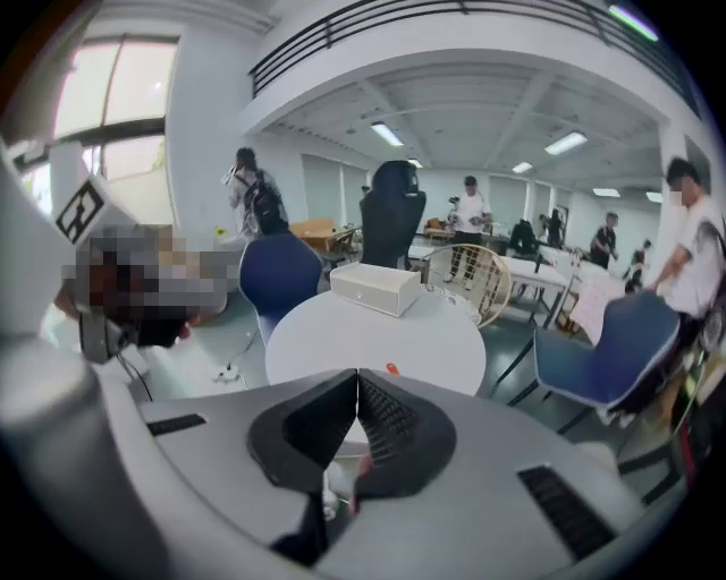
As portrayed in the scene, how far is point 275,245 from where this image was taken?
0.850m

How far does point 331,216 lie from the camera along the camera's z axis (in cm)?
435.6

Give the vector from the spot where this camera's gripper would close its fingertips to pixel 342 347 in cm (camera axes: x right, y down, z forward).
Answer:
(-3.3, 7.4, 23.9)

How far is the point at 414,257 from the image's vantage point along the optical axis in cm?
158.1

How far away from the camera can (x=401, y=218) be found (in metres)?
0.886

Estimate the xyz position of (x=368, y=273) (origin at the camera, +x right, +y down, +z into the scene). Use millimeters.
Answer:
(22, -40, 525)

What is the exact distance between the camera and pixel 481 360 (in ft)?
0.907

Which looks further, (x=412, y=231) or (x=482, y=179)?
(x=482, y=179)

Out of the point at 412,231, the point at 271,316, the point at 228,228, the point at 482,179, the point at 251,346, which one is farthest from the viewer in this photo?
the point at 482,179

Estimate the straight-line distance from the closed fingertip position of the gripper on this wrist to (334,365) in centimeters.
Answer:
22.1

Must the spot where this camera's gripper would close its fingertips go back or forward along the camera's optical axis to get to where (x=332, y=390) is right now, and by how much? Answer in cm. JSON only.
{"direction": "back", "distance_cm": 2.2}

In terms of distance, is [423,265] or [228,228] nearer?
[423,265]

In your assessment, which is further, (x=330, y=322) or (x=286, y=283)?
(x=286, y=283)

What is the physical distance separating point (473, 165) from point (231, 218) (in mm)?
6795

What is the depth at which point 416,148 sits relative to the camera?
373.1cm

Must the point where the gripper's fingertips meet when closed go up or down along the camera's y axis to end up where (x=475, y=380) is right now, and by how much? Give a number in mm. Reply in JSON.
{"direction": "down", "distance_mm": 110}

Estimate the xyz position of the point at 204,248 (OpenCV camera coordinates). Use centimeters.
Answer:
(-177.7, -43.3, 152.1)

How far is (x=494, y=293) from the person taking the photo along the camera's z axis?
1.375 metres

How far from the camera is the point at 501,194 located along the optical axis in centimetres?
419.1

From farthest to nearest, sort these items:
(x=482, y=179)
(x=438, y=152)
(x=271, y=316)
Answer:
(x=482, y=179), (x=438, y=152), (x=271, y=316)

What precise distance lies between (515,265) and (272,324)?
80.66 inches

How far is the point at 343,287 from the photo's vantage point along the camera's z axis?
0.510 m

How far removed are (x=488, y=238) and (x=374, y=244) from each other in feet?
11.275

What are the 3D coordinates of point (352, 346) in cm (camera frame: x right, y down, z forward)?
(-1.8, 12.5, 34.7)

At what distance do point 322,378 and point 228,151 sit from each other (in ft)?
10.880

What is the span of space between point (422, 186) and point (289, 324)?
672.1 cm

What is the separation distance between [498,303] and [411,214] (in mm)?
1357
